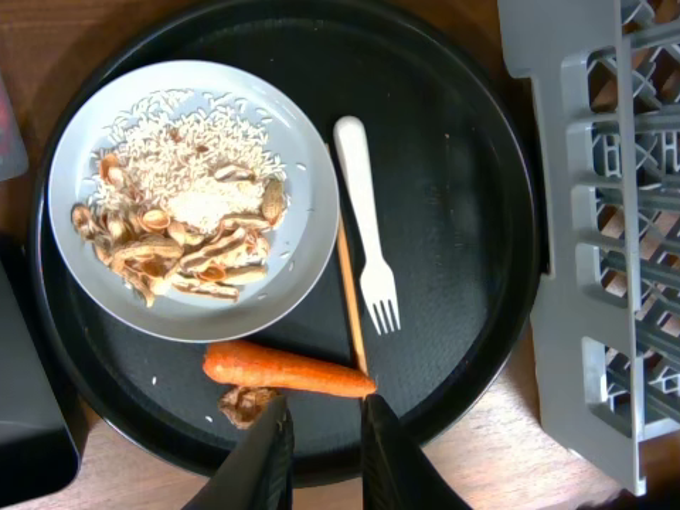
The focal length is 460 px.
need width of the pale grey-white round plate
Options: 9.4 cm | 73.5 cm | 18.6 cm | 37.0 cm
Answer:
18.6 cm
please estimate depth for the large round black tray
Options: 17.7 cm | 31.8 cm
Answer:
31.8 cm
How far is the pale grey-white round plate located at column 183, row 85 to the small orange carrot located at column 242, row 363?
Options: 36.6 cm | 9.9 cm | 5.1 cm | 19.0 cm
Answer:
19.0 cm
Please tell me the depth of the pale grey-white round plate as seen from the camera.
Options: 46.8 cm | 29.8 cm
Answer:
29.8 cm
